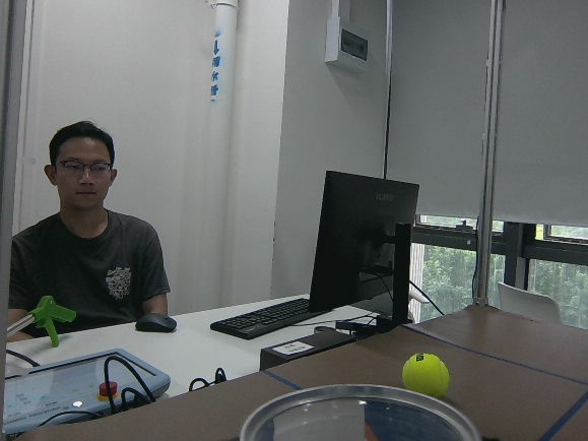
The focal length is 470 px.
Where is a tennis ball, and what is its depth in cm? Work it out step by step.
Location: (425, 374)
Edges: (403, 367), (449, 379)
Span in the image = √((449 - 403)² + (379 - 367)²) = 48 px
Physical span ≈ 6.8 cm
Depth = focal length × physical span / span in the image = 470 × 6.8 / 48 = 66.6 cm
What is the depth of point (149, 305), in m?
1.50
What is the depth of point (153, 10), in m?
2.49
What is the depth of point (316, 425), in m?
0.58
